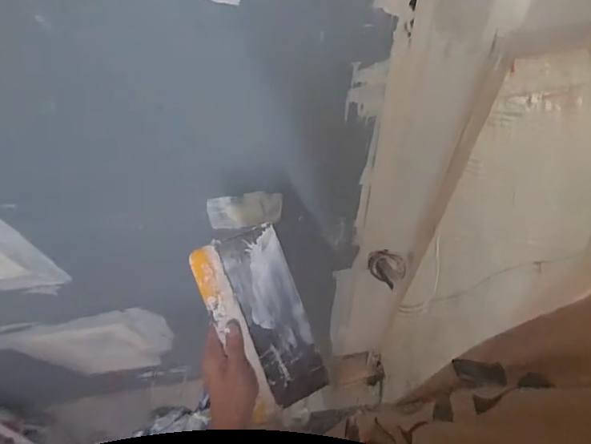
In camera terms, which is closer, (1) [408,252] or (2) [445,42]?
(2) [445,42]

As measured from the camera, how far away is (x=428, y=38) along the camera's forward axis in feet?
2.062

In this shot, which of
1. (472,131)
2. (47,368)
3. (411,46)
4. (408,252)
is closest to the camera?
(411,46)

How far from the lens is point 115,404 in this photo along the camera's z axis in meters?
2.126

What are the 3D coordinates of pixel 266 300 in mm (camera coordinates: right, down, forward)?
(-40, 108, 633)

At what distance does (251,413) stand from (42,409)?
1.939 metres

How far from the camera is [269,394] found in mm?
623

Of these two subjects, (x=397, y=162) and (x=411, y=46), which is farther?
(x=397, y=162)

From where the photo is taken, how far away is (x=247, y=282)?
62.6 centimetres

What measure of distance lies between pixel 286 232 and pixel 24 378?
1649 millimetres

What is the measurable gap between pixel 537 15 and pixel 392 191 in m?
0.429

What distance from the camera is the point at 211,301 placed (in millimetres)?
601

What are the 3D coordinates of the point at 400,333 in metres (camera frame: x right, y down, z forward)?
(0.501, 0.532, 2.199)

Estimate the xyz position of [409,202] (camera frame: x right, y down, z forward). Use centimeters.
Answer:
(25.1, -4.3, 101.7)

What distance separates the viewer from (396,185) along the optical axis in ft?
3.117

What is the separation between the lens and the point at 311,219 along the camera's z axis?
101.0cm

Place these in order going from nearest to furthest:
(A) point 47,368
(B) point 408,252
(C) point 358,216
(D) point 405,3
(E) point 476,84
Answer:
1. (D) point 405,3
2. (E) point 476,84
3. (C) point 358,216
4. (B) point 408,252
5. (A) point 47,368

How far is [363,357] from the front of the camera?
2.181 m

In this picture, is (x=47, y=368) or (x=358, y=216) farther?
(x=47, y=368)

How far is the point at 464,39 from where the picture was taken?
63.9cm

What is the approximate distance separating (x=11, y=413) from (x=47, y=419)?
16.4 centimetres

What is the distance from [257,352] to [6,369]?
178.8 cm

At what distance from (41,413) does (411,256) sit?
1851 millimetres
